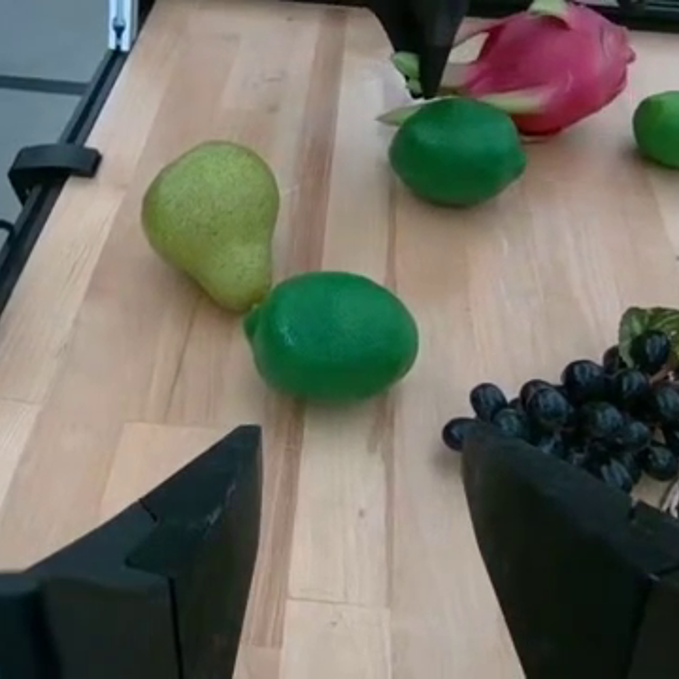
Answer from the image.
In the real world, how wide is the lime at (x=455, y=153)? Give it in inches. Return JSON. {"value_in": 3.0}
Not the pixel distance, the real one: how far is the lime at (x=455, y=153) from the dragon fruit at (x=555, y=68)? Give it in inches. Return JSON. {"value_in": 4.0}
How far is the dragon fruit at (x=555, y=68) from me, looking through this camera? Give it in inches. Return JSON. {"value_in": 16.0}
